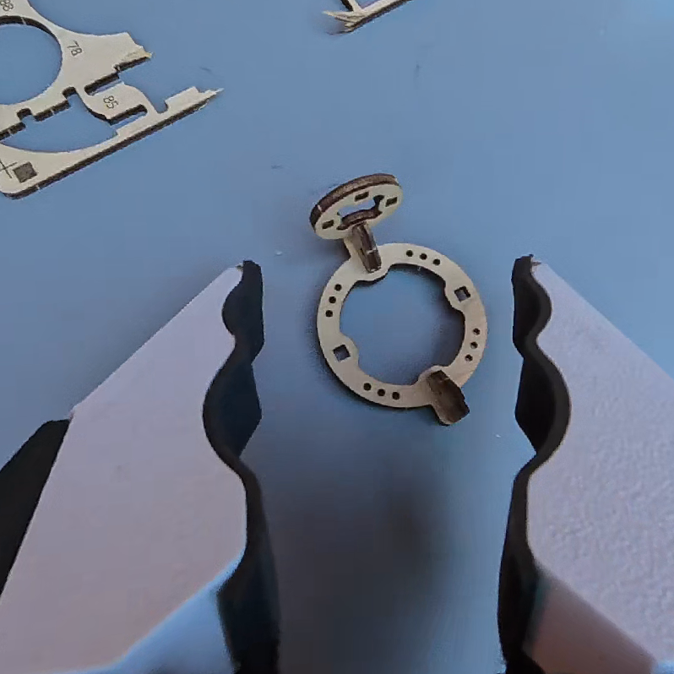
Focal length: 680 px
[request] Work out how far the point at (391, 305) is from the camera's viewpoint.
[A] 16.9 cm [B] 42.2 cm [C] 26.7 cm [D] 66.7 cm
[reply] A
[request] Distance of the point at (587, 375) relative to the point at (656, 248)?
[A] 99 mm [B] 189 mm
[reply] A
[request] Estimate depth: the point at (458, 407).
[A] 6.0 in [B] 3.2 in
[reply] A
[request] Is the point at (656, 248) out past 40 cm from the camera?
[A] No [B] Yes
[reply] A
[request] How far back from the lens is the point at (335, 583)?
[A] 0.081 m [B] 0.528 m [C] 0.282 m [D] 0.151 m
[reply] D
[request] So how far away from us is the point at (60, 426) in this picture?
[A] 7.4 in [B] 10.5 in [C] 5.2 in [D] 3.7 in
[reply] D
